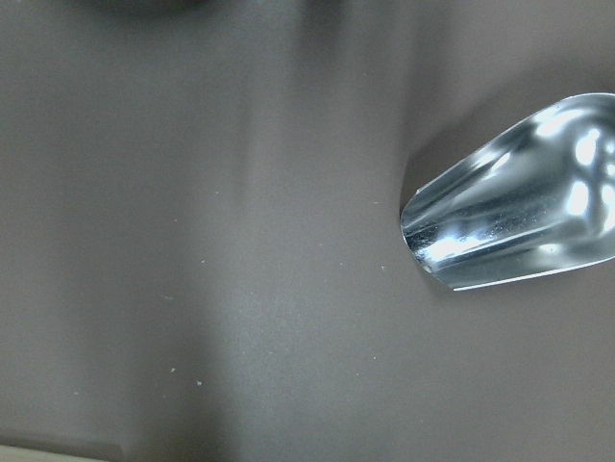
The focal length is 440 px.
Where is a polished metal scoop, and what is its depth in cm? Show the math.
Location: (519, 201)
Edge pixels: (502, 133), (530, 277)
Span in the image = √((530 − 502)² + (277 − 133)²) = 147 px
Physical span ≈ 9.3 cm
Distance from the camera = focal length × physical span / span in the image = 440 × 9.3 / 147 = 27.8 cm
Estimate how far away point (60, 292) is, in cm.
28.1
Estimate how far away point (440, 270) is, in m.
0.28
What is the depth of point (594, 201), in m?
0.27
